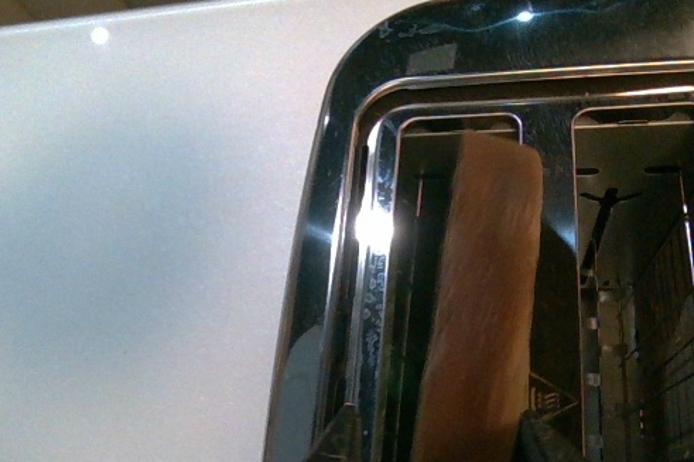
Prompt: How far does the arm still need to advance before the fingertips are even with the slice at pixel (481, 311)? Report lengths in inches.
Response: 1.0 in

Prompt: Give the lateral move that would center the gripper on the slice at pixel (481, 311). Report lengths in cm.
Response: 1.1 cm to the right

